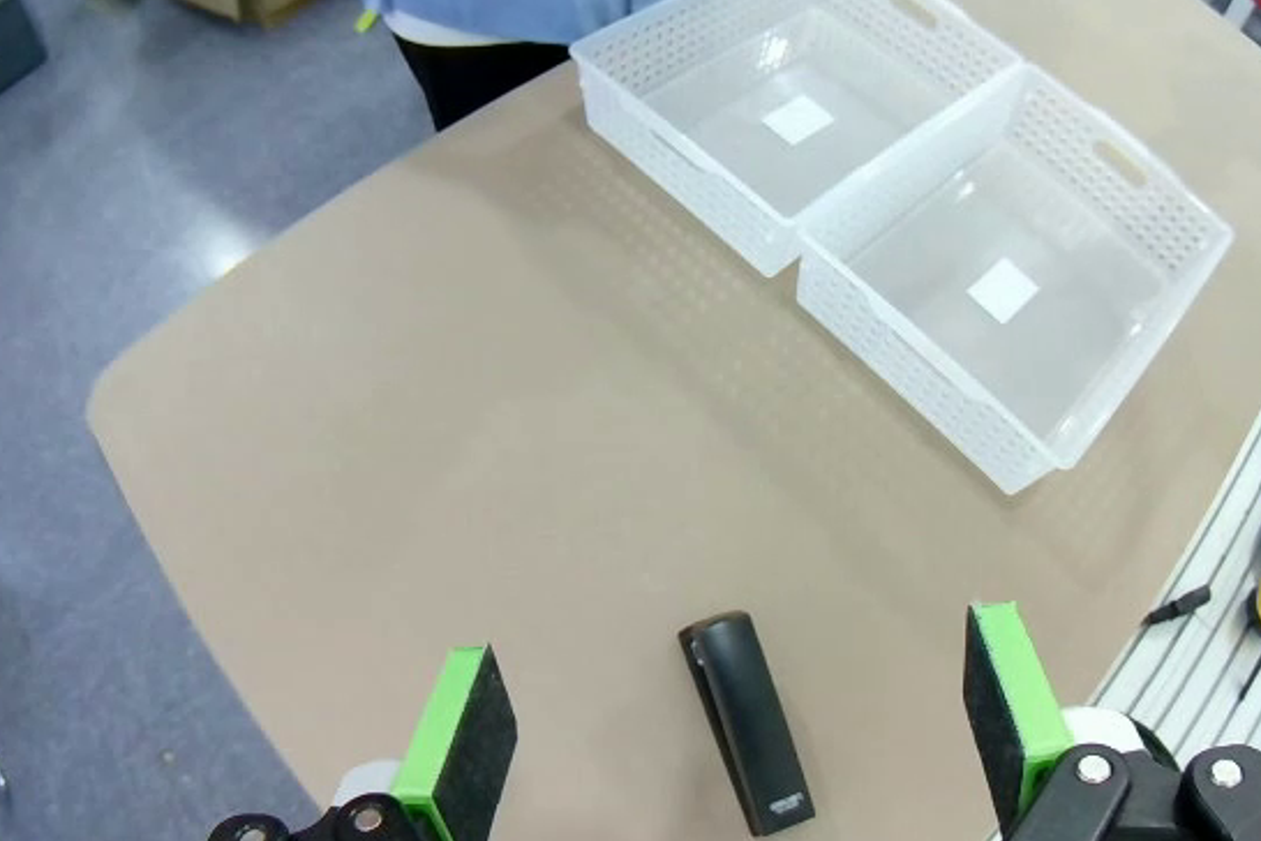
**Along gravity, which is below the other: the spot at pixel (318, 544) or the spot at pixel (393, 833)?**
The spot at pixel (318, 544) is lower.

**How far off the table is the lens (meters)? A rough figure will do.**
The camera is at 0.46 meters.

